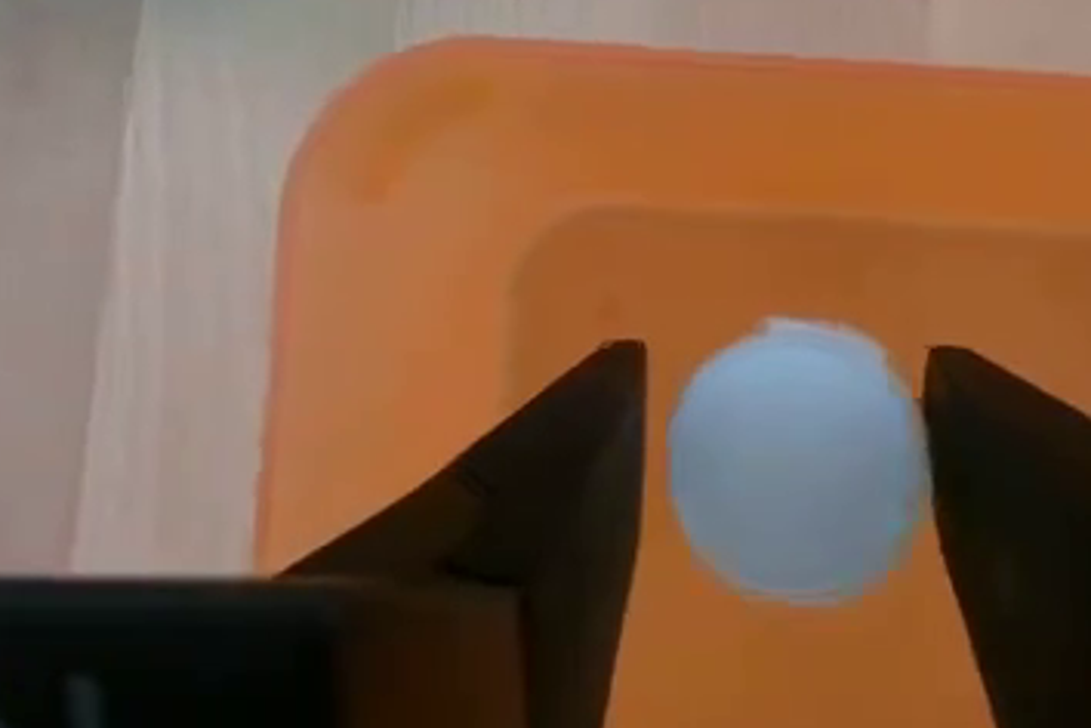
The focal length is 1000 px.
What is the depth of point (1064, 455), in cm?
7.7
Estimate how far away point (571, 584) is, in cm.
6.9
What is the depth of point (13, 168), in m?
0.178
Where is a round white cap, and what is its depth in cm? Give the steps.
Pixel: (790, 464)
Edge pixels: (670, 462), (926, 462)
Apparent size = 926 − 670 = 256 px
True size ≈ 2.5 cm
Depth = focal length × true size ÷ apparent size = 1000 × 2.5 ÷ 256 = 9.8 cm
